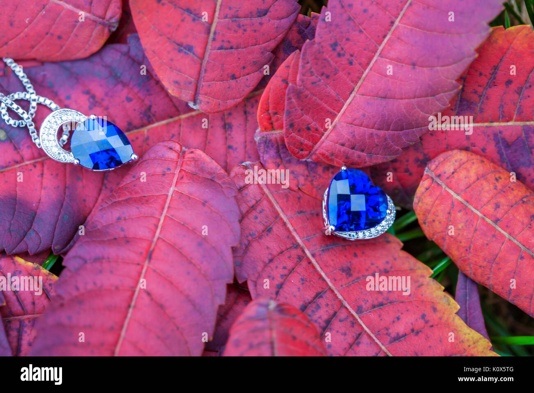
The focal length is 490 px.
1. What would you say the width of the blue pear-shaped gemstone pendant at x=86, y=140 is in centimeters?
around 1.1cm
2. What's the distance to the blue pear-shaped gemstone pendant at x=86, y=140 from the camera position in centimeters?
around 10.3cm
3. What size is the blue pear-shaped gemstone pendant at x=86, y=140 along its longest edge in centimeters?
around 2.1cm
